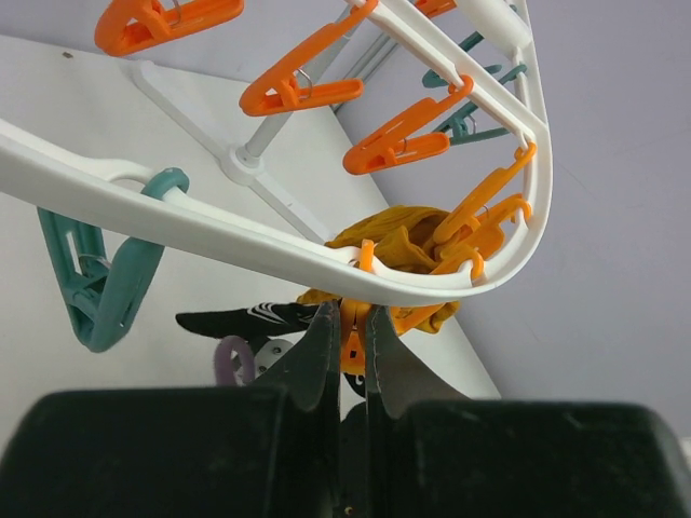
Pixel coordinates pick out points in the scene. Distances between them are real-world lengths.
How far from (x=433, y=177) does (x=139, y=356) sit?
61.0 centimetres

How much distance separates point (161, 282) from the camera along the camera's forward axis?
0.445 meters

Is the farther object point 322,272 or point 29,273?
point 29,273

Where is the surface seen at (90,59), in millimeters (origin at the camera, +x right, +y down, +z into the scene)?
(-332, -255, 531)

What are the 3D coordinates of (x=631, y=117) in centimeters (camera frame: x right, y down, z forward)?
(40.7, -20.7, 60.6)

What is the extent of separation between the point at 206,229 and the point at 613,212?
27.30 inches

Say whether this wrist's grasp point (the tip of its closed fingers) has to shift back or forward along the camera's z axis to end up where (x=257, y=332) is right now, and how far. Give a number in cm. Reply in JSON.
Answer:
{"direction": "forward", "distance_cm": 14.0}

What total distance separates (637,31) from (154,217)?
73.0 centimetres

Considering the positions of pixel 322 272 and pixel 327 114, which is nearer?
pixel 322 272

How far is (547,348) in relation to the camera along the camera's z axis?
0.732 m

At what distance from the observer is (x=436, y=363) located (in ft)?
2.282

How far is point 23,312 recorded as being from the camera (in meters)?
0.349

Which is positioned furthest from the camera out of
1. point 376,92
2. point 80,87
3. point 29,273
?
point 376,92

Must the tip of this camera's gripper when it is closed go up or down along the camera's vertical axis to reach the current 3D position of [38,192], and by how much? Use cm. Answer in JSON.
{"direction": "up", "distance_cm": 3.4}

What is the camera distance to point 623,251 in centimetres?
63.9

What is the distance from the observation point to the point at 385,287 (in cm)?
13.2

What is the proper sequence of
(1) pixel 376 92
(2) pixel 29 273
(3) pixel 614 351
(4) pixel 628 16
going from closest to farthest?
1. (2) pixel 29 273
2. (4) pixel 628 16
3. (3) pixel 614 351
4. (1) pixel 376 92

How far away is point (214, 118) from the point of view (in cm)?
63.2

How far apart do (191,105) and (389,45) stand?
0.421 m

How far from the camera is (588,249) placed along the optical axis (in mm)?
669

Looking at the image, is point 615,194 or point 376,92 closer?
point 615,194

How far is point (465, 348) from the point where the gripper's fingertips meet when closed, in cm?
68.0

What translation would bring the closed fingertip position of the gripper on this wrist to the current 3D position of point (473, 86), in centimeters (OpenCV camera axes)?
(6.1, -10.6, 6.1)

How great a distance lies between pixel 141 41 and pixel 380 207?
62.2 centimetres

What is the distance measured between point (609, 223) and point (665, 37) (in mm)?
261

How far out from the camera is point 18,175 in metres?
0.088

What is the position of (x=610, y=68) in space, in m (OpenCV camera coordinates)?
(0.381, -0.281, 0.613)
